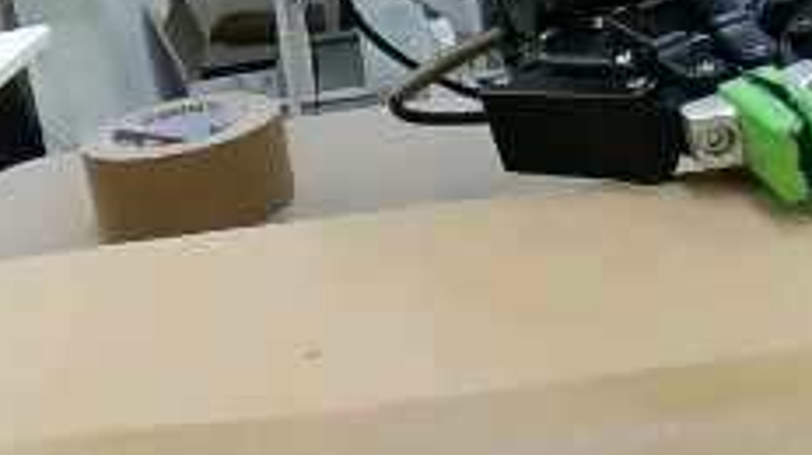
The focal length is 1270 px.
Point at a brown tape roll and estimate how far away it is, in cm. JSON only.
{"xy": [187, 166], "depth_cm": 59.0}
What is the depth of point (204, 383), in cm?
23.7
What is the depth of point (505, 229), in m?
0.311
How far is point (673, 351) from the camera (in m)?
0.248
